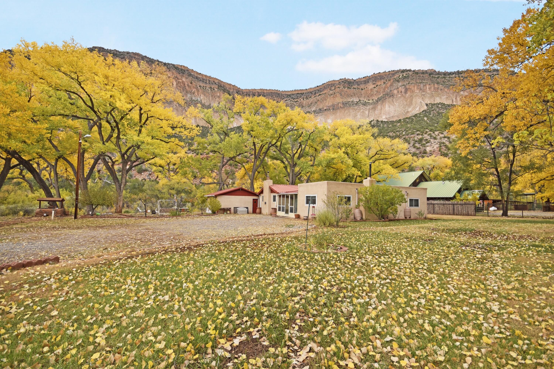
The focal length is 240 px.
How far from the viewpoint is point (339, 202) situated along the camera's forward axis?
58.6 feet

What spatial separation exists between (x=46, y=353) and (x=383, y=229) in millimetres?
14408

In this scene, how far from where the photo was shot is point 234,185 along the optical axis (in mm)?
50906

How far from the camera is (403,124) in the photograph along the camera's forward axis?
59406 mm

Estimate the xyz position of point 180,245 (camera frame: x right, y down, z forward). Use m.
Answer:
(-3.72, 2.35, 9.19)

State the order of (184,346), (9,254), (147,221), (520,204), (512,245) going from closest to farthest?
1. (184,346)
2. (9,254)
3. (512,245)
4. (147,221)
5. (520,204)

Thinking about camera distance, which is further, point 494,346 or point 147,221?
point 147,221

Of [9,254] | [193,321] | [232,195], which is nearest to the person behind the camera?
[193,321]

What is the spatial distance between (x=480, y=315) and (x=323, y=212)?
38.7 ft

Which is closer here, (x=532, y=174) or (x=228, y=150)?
(x=532, y=174)

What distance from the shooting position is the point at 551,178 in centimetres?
2002

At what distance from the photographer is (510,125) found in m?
10.1

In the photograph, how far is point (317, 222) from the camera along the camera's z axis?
15.6 m

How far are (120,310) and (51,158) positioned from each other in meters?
26.0

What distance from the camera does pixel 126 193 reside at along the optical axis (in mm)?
35469

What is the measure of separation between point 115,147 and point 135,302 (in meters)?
21.4

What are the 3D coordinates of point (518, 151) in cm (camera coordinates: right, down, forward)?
(2078, -287, 2059)

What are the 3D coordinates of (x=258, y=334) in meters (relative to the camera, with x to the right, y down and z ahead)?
(-0.25, 2.10, 3.34)

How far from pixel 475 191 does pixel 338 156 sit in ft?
75.2

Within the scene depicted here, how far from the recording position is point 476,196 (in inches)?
1309

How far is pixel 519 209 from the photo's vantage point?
39.4m

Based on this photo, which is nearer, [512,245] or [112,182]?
[512,245]

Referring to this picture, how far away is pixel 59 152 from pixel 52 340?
25527 mm
